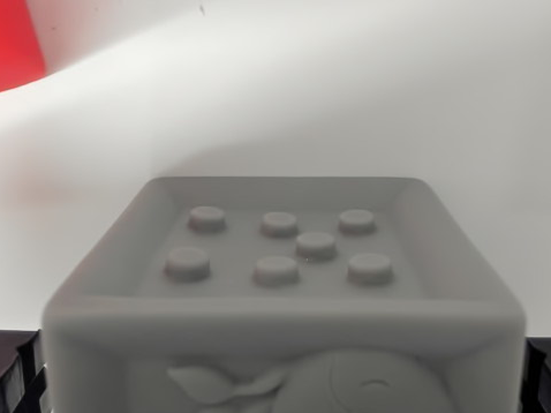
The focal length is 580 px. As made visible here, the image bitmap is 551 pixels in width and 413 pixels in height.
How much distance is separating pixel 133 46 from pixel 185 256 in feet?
0.161

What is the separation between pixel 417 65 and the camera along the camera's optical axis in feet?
0.352

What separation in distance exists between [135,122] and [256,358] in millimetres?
59

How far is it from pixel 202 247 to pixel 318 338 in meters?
0.026

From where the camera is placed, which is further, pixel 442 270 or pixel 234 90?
pixel 234 90

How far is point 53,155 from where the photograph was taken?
0.378ft

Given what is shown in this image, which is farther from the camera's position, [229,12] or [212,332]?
[229,12]

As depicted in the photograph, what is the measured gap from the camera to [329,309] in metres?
0.068

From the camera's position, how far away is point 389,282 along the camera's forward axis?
77 mm

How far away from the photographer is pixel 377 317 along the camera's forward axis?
0.222ft

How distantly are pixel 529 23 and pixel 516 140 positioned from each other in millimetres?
21

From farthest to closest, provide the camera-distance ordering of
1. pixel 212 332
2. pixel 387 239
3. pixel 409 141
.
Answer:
pixel 409 141 > pixel 387 239 > pixel 212 332

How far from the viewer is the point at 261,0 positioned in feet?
0.343

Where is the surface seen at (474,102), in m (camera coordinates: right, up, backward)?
(0.038, 0.020, -0.109)

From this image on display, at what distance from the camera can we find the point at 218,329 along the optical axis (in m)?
0.069

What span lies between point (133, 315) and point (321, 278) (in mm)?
24

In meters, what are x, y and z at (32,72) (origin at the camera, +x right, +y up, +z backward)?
(-0.043, 0.024, -0.105)

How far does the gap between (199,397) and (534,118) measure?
0.263ft

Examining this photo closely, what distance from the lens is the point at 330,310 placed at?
68mm

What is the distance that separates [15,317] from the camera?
12.6cm

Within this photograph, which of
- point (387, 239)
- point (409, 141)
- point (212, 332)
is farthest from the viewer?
point (409, 141)

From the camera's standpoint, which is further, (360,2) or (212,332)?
(360,2)

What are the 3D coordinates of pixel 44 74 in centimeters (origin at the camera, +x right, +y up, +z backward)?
(-4.3, 2.4, -11.0)
